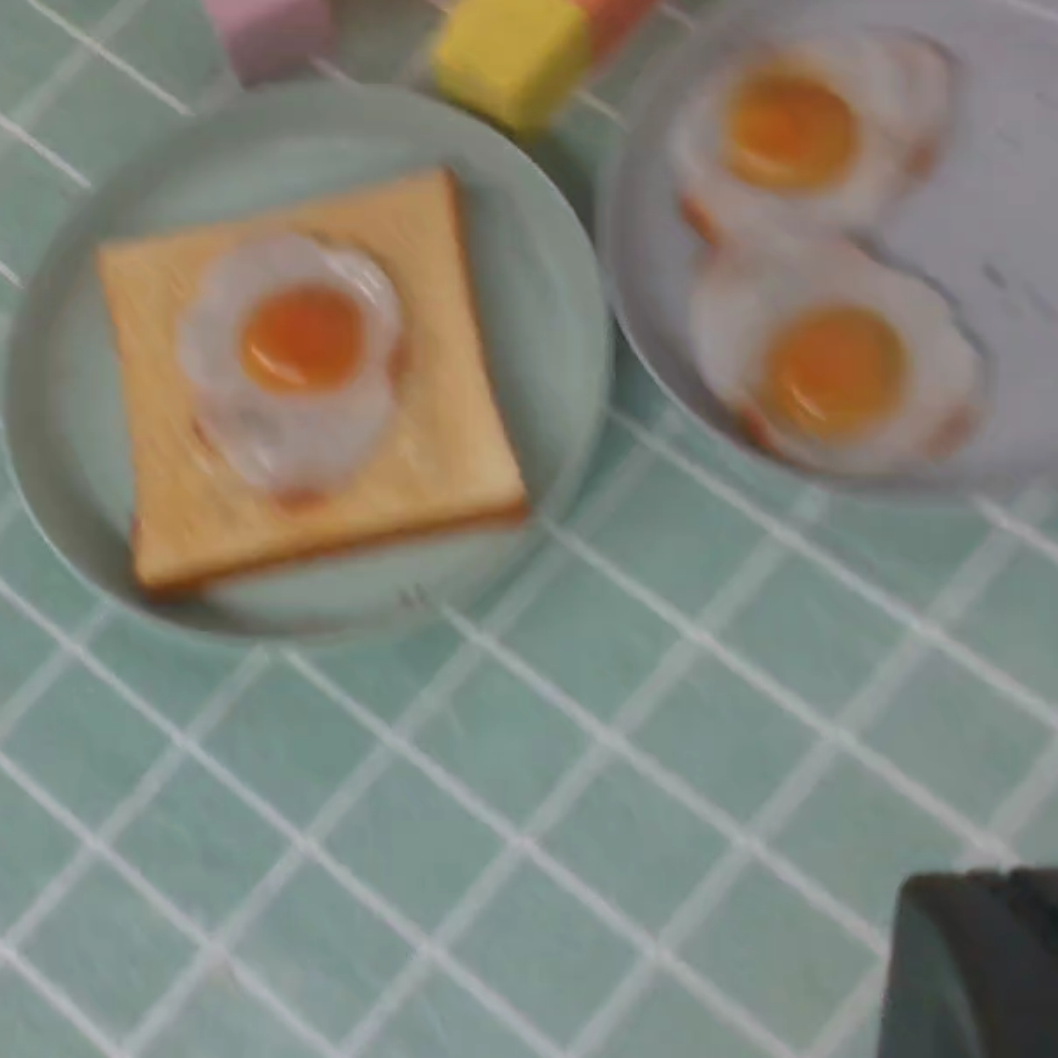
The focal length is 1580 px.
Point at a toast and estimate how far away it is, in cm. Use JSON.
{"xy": [222, 532], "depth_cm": 46.7}
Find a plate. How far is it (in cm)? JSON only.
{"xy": [301, 142], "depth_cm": 51.0}
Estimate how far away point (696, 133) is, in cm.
48.9
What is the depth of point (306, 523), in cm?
46.3
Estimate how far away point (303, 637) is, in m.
0.47
